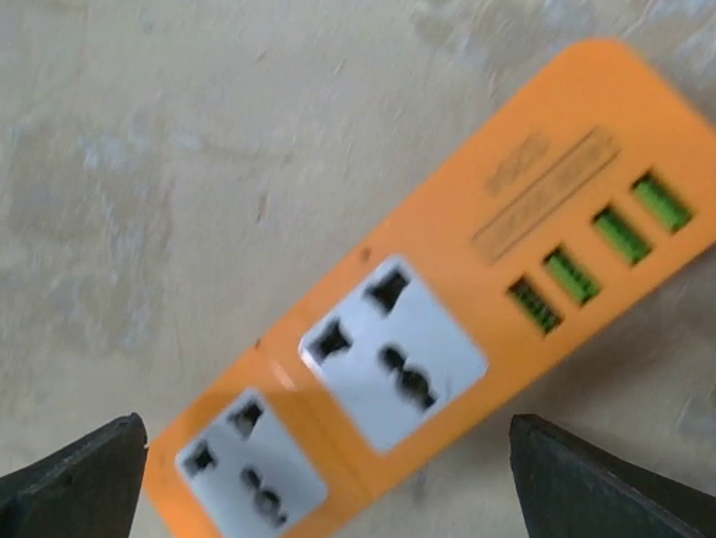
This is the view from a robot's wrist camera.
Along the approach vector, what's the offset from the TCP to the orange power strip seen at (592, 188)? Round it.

2 cm

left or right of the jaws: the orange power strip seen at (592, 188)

Right

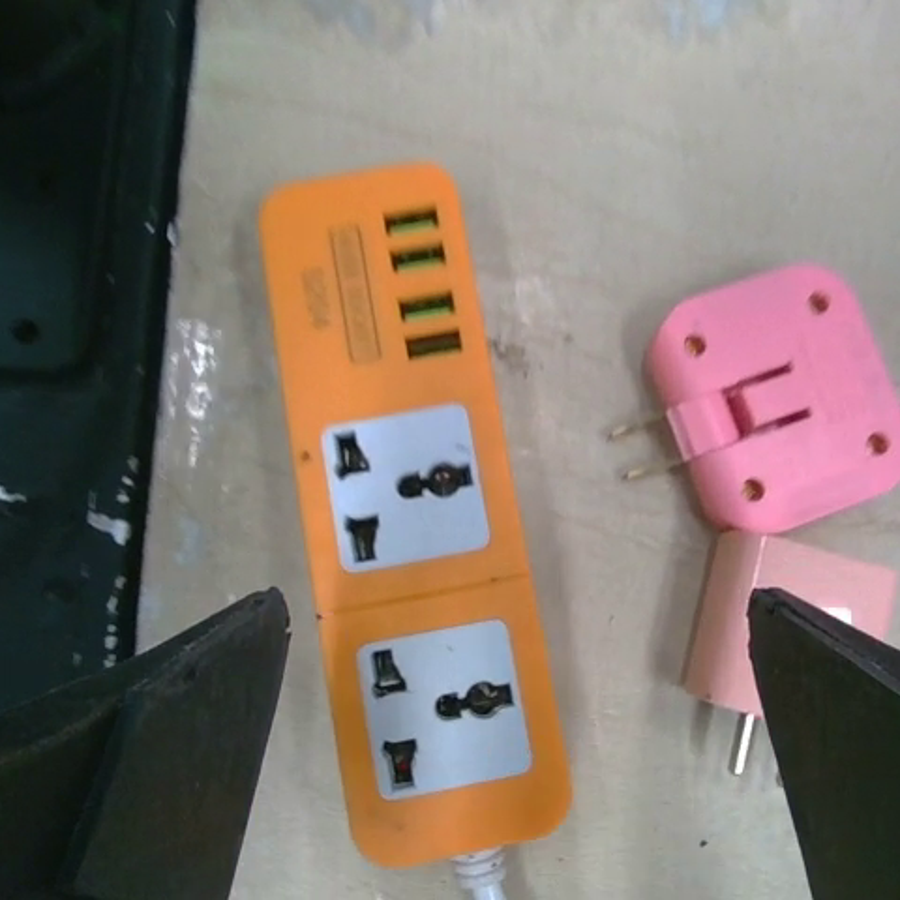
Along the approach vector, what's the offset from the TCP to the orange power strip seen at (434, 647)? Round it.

1 cm

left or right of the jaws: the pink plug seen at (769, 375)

Right

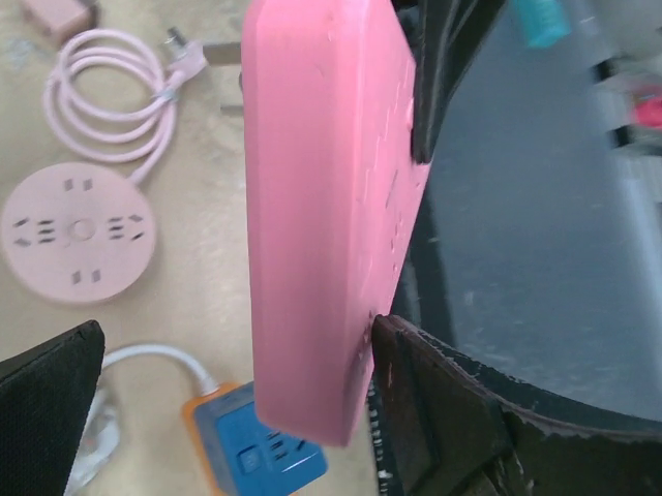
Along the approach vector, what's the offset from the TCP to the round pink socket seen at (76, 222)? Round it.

14 cm

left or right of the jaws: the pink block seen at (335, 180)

Right

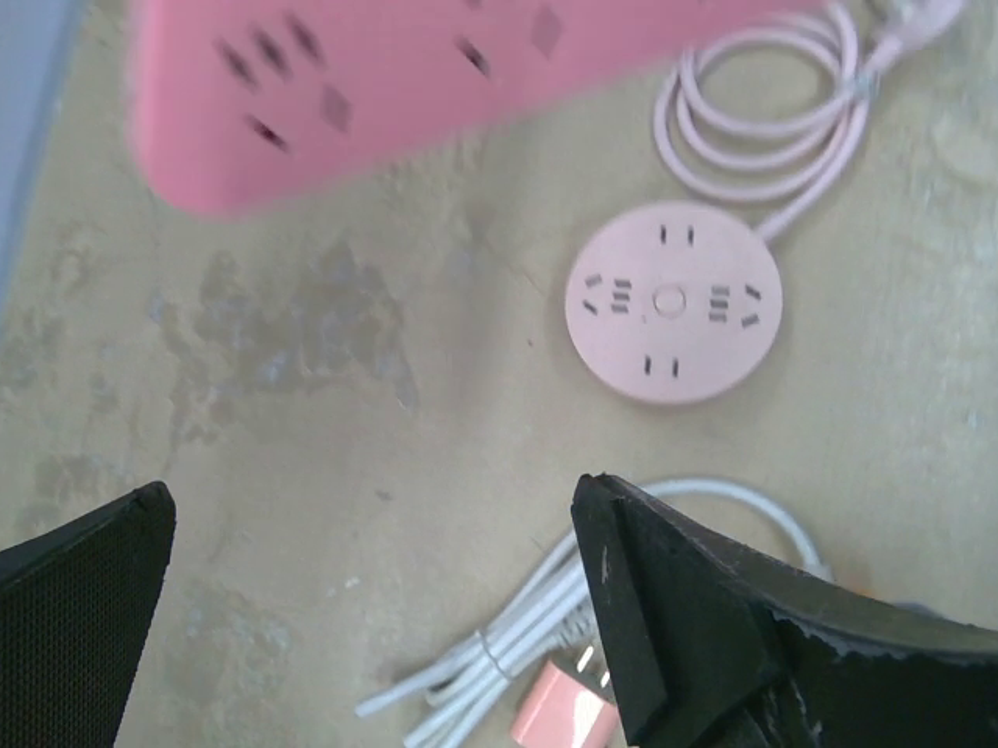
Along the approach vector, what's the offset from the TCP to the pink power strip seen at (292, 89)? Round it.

4 cm

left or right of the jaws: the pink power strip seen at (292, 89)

Left

